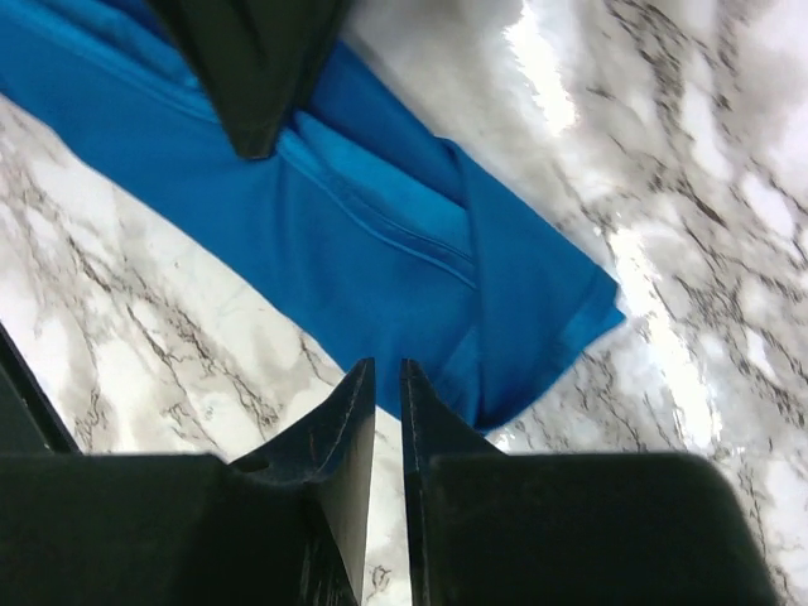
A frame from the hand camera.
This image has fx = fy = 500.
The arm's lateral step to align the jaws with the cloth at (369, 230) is 0.7 cm left.
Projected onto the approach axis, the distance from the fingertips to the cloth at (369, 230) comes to 5.0 cm.
